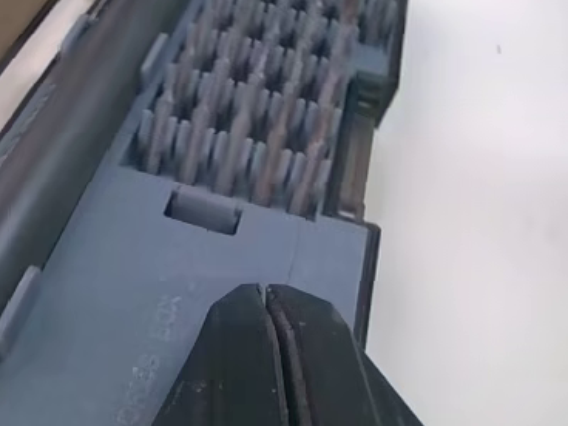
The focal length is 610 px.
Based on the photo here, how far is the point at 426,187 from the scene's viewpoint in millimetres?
152

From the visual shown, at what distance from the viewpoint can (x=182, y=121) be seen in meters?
0.13

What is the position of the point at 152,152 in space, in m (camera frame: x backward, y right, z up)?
(-0.123, -0.027, 0.012)

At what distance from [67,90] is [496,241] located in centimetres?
9.9

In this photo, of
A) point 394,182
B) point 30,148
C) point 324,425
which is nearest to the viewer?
point 324,425

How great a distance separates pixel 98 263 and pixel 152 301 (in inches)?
0.49

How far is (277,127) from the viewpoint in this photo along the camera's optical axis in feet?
0.43

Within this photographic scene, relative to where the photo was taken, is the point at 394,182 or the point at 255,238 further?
the point at 394,182

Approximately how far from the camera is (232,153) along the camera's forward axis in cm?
12.5

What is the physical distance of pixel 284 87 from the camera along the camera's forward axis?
13.9 cm

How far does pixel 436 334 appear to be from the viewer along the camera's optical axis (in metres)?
0.12

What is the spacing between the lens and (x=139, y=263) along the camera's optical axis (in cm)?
10.6

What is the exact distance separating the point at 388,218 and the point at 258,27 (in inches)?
2.21

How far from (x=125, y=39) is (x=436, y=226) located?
3.18 inches

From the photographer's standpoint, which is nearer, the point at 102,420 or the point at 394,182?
the point at 102,420

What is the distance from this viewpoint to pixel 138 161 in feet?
0.41

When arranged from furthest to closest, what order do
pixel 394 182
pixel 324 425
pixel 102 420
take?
pixel 394 182 → pixel 102 420 → pixel 324 425

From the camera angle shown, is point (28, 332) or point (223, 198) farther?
point (223, 198)

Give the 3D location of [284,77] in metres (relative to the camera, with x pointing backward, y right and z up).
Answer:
(-0.141, 0.000, 0.030)

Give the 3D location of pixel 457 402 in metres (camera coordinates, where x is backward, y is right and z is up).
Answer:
(-0.116, 0.032, -0.035)

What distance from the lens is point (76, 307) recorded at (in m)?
0.10

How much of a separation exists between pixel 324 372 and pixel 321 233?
5.4cm

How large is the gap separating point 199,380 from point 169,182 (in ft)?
0.19
